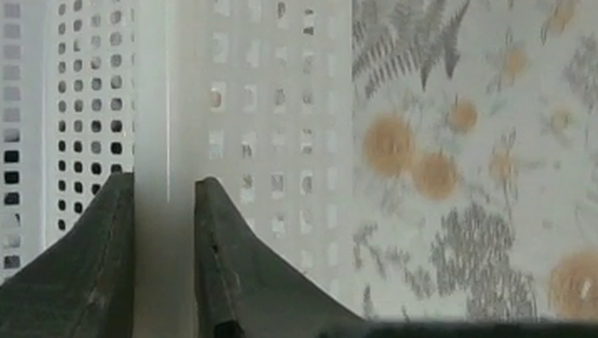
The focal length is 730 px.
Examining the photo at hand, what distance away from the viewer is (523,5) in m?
0.424

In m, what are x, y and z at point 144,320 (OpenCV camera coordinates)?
(-0.028, 0.028, 0.132)

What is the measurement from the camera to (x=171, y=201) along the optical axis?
0.438ft

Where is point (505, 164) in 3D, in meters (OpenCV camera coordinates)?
(0.111, -0.004, 0.428)

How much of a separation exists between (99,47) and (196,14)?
0.569 ft

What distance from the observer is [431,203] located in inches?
18.17

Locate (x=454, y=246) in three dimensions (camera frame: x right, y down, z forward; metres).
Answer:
(0.087, 0.044, 0.449)

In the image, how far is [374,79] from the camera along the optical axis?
0.496m

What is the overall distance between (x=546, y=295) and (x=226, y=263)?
345 millimetres

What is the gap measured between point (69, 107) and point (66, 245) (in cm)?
22.1

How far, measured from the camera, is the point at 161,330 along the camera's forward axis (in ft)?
0.437

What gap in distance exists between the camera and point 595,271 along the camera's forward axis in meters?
0.393

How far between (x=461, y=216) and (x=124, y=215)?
35.2 cm

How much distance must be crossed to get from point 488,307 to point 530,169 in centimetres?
8.0

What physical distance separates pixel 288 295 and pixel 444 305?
38.2 cm

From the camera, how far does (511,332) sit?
0.121 feet

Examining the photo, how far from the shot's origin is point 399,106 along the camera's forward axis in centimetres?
48.0

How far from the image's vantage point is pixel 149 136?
132 millimetres
